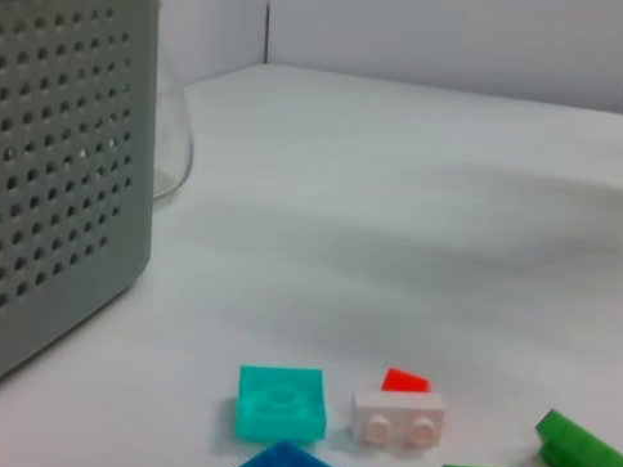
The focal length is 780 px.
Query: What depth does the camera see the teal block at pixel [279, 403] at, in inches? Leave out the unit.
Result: 11.1
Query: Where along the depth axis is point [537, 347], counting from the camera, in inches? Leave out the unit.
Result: 13.9
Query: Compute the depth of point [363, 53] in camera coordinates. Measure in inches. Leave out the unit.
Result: 34.7
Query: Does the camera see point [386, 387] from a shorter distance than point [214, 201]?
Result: Yes
